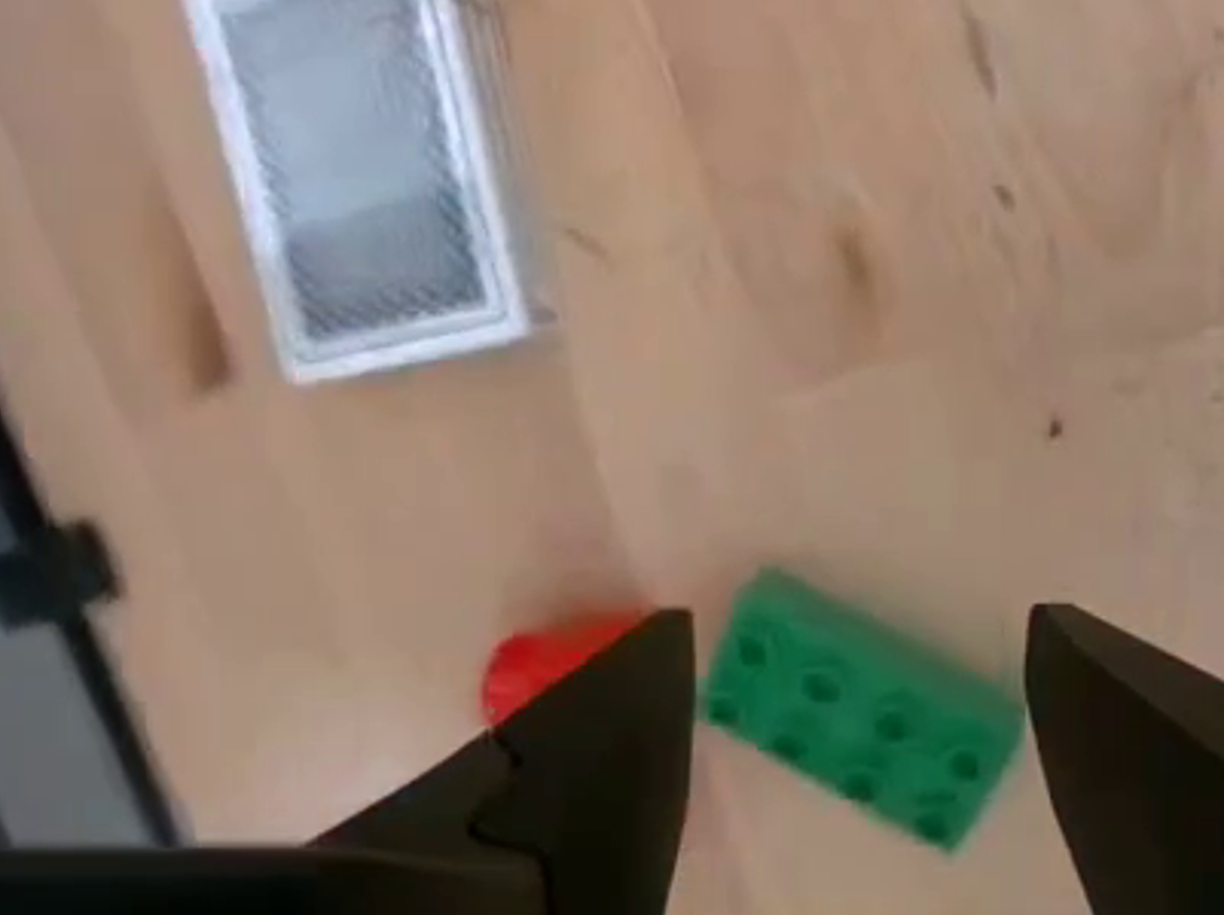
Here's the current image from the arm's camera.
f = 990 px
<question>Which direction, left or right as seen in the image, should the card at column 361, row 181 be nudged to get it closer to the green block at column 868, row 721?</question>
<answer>right</answer>
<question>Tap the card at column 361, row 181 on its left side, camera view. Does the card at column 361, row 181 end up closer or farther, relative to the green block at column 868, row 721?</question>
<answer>closer</answer>
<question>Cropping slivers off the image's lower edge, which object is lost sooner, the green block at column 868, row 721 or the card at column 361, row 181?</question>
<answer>the green block</answer>
